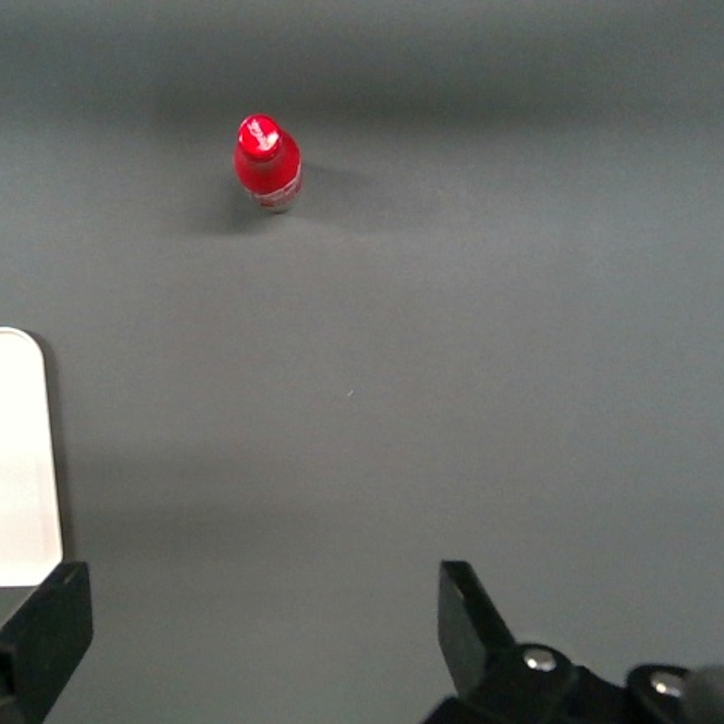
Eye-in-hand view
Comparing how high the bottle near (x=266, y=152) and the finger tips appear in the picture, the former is higher.
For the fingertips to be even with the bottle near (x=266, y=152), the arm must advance 0.259 m.
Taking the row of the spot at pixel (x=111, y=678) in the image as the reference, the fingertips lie above it.
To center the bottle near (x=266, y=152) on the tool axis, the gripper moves 0.011 m to the left and 0.165 m up.
